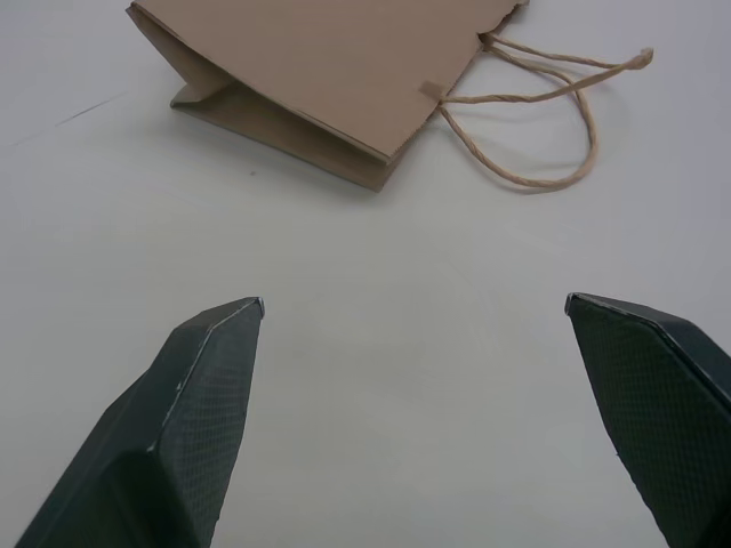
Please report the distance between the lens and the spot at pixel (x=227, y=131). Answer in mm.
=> 238 mm
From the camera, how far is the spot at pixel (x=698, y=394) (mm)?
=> 62 mm
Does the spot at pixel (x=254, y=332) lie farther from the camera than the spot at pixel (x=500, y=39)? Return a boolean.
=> false
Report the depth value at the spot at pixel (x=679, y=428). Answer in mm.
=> 66 mm
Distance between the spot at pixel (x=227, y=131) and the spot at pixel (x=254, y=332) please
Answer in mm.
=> 175 mm
